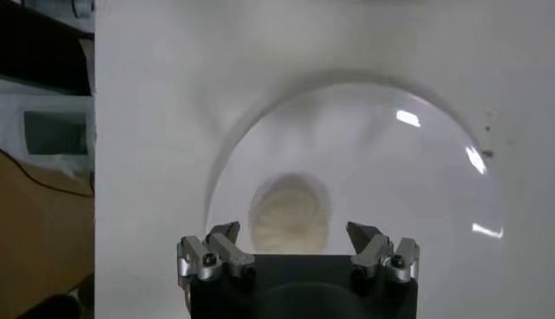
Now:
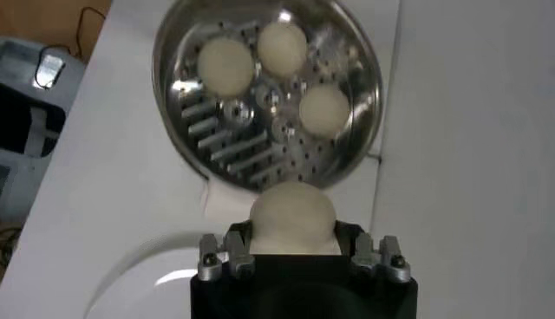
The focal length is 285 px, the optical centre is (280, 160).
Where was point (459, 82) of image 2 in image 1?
out of view
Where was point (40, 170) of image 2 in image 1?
hidden
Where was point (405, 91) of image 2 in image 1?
out of view
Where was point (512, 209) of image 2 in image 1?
out of view
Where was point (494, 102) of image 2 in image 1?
out of view
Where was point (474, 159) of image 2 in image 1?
out of view
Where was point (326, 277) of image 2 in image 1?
on the gripper
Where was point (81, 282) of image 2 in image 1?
[189, 159]
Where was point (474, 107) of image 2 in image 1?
out of view
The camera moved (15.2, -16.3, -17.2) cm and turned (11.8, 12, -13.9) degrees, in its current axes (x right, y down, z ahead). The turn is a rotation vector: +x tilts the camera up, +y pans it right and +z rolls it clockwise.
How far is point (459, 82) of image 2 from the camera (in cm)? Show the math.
Match in image 1: out of view, so can't triangulate
Depth ~ 48.1 cm
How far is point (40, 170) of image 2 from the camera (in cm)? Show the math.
Match in image 1: hidden, so can't triangulate
Depth ~ 86.4 cm
